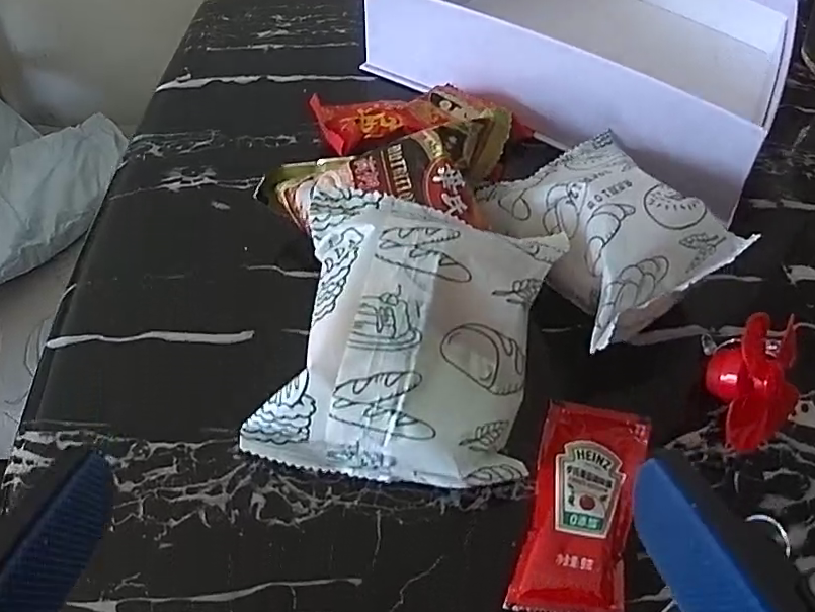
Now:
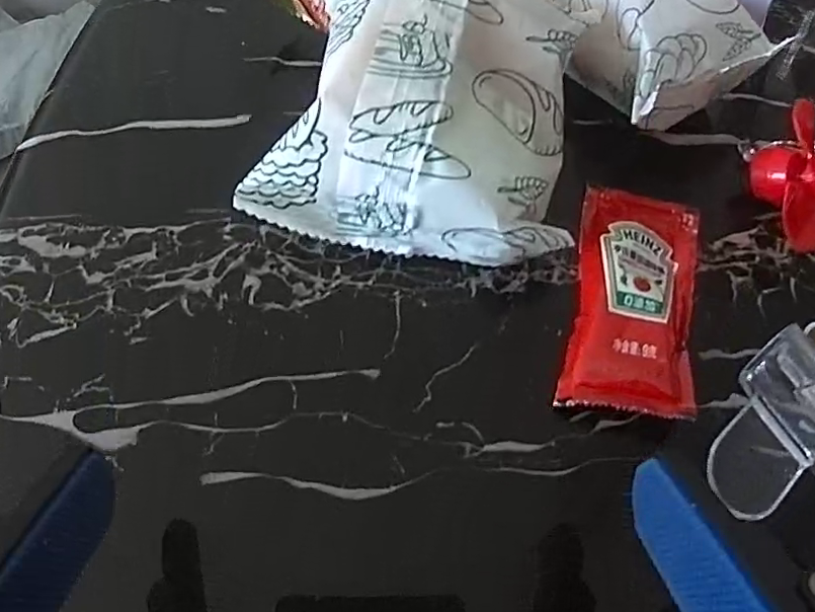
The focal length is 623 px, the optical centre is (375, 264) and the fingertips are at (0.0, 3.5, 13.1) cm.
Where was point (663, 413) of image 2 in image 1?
out of view
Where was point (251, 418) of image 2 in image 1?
out of view
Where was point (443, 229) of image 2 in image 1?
[414, 470]
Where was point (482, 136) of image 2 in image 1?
[448, 393]
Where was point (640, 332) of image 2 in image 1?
[580, 547]
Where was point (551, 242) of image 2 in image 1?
[506, 476]
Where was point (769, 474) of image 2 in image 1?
out of view
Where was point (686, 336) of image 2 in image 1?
[623, 546]
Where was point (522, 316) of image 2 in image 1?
[483, 530]
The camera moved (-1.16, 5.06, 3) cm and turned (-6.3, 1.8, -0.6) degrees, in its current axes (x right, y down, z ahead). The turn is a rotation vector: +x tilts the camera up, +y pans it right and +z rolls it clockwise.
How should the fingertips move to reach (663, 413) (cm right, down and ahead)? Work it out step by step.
Match in image 1: out of view, so can't triangulate
Depth by eye: about 13.7 cm
Right of the camera: about 7.0 cm
Down from the camera: about 3.6 cm
From the fingertips = (right, down, depth) - fingertips = (7.0, 3.6, 13.7) - (0.0, 3.5, 13.1) = (7.0, 0.1, 0.6) cm
Would closing now pinch that exact spot? no
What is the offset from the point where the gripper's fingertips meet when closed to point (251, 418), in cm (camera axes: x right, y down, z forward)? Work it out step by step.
Match in image 1: out of view, so can't triangulate
Depth by eye: about 14.7 cm
Right of the camera: about -3.0 cm
Down from the camera: about 3.8 cm
From the fingertips = (right, down, depth) - fingertips = (-3.0, 3.8, 14.7) - (0.0, 3.5, 13.1) = (-3.0, 0.3, 1.6) cm
Would closing now pinch that exact spot? no
